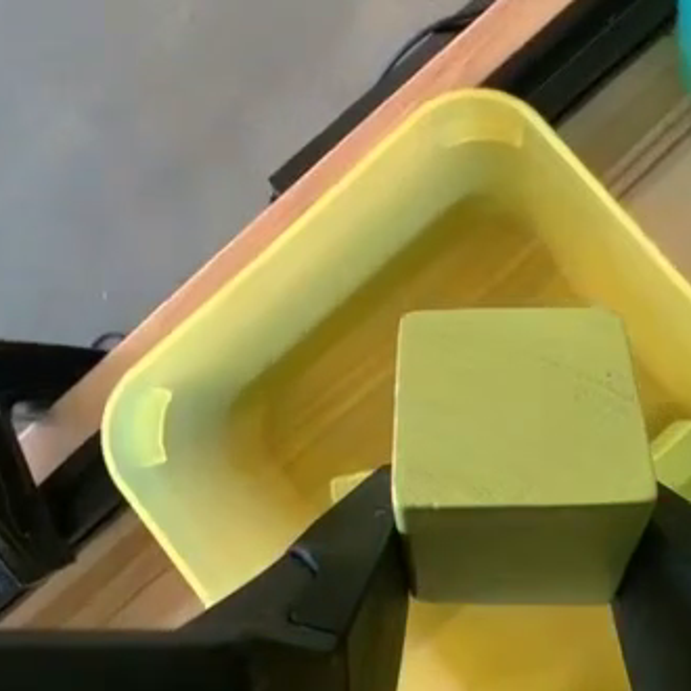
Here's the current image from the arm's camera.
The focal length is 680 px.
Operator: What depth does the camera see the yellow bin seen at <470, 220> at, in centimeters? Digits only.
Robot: 21
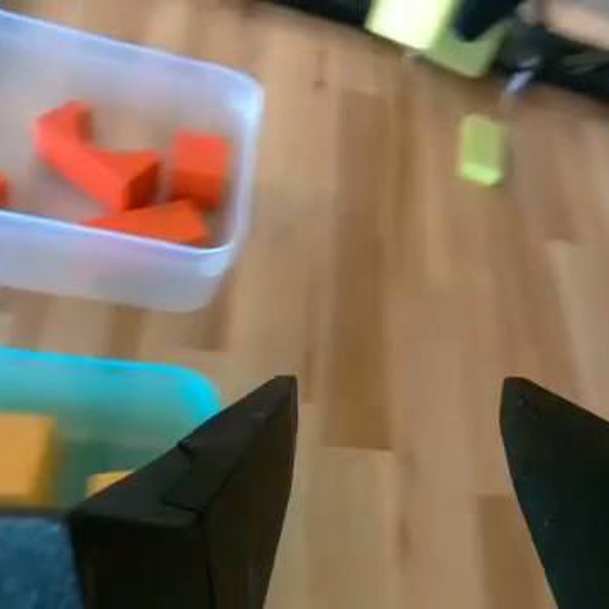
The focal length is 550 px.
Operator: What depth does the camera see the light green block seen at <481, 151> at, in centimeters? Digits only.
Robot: 43
